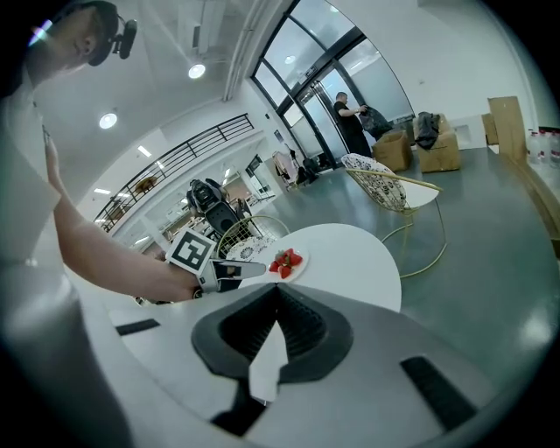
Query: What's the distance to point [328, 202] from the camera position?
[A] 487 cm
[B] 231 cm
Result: [B] 231 cm
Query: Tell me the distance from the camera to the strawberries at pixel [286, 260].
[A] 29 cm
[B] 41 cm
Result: [B] 41 cm
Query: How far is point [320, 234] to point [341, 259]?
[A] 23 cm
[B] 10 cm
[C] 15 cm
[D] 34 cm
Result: [C] 15 cm
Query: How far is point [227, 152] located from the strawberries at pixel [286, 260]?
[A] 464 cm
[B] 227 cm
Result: [A] 464 cm
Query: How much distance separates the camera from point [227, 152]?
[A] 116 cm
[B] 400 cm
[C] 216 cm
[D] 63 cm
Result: [B] 400 cm
